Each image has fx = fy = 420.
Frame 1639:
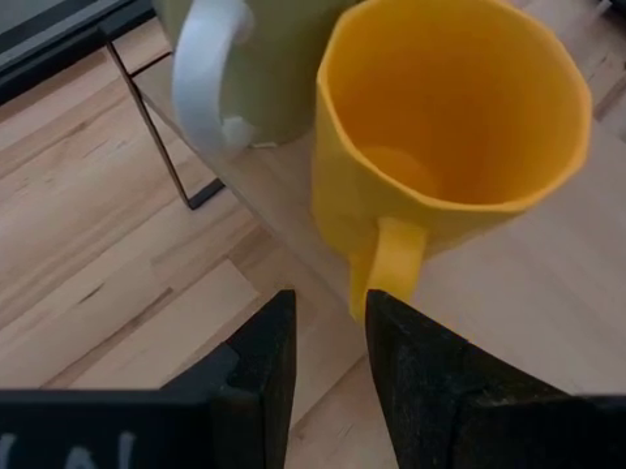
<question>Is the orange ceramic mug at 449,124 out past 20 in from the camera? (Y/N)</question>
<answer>N</answer>
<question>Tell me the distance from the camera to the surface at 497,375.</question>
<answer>Its depth is about 2.5 in.</answer>
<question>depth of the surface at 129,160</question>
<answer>I'd estimate 14.7 in.</answer>
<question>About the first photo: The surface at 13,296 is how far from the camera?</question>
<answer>12.7 in, roughly.</answer>
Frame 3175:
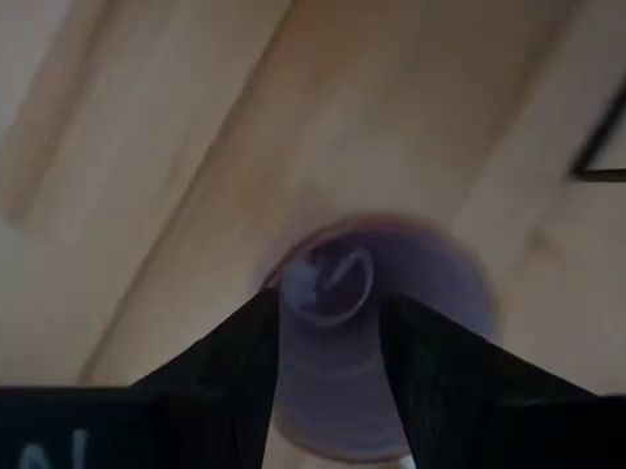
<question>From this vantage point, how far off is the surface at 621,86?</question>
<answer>10.0 in.</answer>
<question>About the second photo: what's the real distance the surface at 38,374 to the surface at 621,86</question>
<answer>Looks like 14.6 in.</answer>
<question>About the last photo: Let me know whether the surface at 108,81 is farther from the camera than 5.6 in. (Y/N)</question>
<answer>Y</answer>
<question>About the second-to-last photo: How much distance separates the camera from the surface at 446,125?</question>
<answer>The depth is 7.6 in.</answer>
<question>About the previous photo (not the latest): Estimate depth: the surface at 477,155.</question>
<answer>Roughly 7.2 in.</answer>
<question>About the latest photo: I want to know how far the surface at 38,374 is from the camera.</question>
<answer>The camera is 8.8 in from the surface at 38,374.</answer>
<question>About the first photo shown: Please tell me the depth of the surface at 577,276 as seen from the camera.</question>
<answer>Somewhere near 9.0 in.</answer>
